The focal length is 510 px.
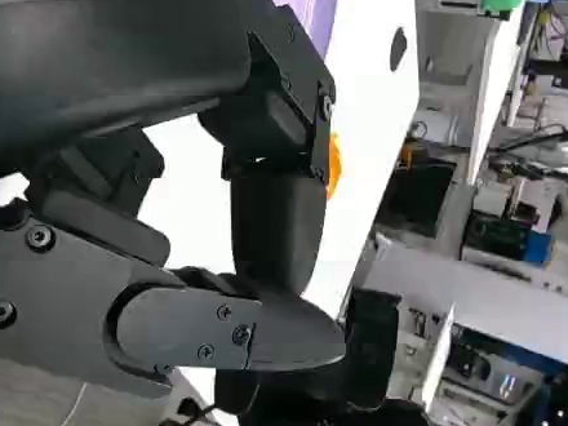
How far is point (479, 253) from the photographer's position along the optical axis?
506.9 cm

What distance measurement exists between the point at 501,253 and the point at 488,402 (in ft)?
4.604

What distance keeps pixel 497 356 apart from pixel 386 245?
1.759m

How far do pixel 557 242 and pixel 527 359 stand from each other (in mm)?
1198

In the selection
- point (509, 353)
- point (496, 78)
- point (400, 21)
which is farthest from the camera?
point (509, 353)

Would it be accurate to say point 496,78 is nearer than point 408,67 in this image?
No

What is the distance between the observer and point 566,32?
91.20 inches

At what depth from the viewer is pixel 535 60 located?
106.04 inches

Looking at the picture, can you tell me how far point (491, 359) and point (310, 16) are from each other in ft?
15.216

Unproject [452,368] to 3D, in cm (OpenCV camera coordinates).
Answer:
(149.3, 139.1, 456.7)

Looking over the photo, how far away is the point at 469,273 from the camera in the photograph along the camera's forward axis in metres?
3.278

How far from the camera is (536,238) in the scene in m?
4.858

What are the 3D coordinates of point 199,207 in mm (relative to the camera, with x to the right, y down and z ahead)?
(-60, -4, 357)

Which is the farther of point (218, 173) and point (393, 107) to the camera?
point (393, 107)

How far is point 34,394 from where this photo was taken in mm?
1229

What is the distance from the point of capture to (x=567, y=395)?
4.283m

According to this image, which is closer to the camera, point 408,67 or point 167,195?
point 167,195

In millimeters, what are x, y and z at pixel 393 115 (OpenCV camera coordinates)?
(164, -148, 782)

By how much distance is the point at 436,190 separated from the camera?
2845mm

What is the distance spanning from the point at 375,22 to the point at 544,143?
2.258 meters

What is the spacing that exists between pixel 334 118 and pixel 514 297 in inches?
117.11

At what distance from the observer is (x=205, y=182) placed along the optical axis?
1.169ft

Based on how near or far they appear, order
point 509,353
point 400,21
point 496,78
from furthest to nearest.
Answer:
point 509,353, point 496,78, point 400,21
